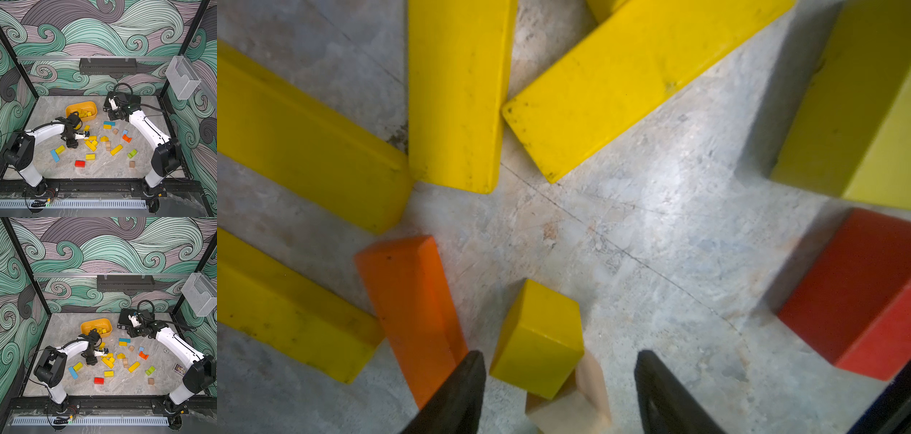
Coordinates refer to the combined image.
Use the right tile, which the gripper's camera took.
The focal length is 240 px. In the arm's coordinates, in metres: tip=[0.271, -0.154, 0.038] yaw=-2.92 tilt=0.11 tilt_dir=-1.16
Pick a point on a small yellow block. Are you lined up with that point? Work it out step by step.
Small yellow block: at (540, 338)
Spot straight below the gripper: (560, 356)
Offset right in the picture ≈ -0.007 m
Offset up in the picture ≈ 0.009 m
Picture right, in the arm's axes = (cos(yaw), sin(yaw)) = (cos(-2.92), sin(-2.92)) = (-0.976, -0.220)
Picture up, in the arm's axes = (-sin(yaw), cos(yaw)) = (0.220, -0.976)
Move = offset right * picture right + offset up * picture up = -0.007 * (-0.976, -0.220) + 0.009 * (0.220, -0.976) = (0.009, -0.007) m
Target = tip + move = (0.271, -0.154) + (0.009, -0.007) = (0.280, -0.161) m
Distance to move = sqrt(0.009^2 + (-0.007)^2) = 0.011 m
Lined up (within 0.02 m)? 0.011 < 0.02, so yes
